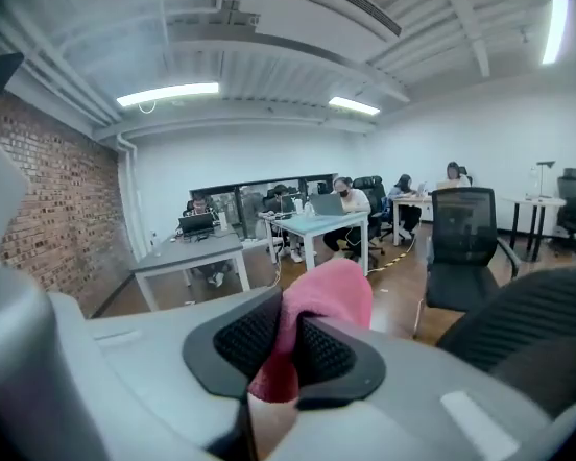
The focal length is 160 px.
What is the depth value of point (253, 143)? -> Maybe 2895 mm.
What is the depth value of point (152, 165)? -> Maybe 2246 mm.
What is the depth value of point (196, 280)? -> Maybe 2061 mm.
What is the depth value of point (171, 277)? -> Maybe 2132 mm.
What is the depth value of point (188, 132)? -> Maybe 2374 mm.
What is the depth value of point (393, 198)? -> Maybe 2118 mm.
